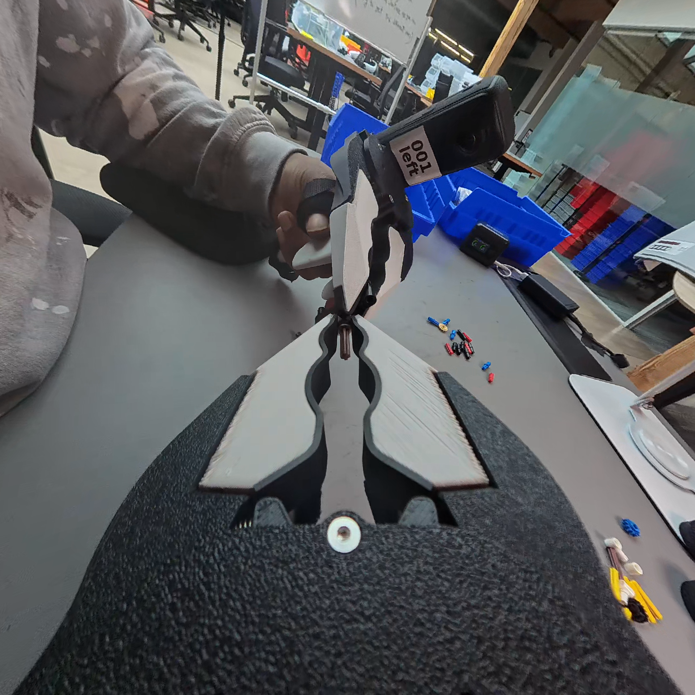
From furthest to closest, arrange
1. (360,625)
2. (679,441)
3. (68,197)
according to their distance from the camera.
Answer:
(679,441)
(68,197)
(360,625)

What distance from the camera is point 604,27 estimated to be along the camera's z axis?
4379mm

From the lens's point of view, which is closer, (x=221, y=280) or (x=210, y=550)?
(x=210, y=550)

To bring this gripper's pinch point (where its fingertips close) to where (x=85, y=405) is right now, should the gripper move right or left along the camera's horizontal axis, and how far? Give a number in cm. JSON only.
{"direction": "left", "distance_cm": 14.8}

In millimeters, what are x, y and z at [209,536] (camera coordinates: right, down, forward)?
(-26, 35, 55)

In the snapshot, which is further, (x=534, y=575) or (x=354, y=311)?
(x=354, y=311)

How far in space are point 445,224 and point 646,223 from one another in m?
4.70

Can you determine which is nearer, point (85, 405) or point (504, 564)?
point (504, 564)

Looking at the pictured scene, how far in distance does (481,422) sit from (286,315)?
22.4 centimetres

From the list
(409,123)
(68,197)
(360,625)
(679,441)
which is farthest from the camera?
(679,441)

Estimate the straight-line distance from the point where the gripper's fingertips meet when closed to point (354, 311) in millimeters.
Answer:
6

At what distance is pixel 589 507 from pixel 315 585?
13.18 inches

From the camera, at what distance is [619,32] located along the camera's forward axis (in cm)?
408.9

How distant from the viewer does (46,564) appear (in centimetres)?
12.2

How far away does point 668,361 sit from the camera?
1923 mm

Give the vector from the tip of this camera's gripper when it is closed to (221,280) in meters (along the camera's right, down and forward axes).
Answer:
(-0.118, -0.048, 0.120)

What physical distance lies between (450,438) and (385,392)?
23 millimetres

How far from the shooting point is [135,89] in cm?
23.6

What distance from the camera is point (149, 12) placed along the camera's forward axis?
3638mm

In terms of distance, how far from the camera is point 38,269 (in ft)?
0.54

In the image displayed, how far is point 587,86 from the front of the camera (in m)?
4.40

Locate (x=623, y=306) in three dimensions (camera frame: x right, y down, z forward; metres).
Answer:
(3.584, -0.533, 3.782)

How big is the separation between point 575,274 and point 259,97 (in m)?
4.46

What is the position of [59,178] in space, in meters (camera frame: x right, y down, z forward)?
(-1.225, -0.719, 1.242)

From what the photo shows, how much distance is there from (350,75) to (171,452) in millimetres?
3199

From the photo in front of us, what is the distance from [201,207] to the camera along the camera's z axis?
29.6 centimetres

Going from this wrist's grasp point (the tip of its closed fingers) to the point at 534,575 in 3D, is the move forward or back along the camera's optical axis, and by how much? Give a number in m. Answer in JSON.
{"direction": "back", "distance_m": 0.106}
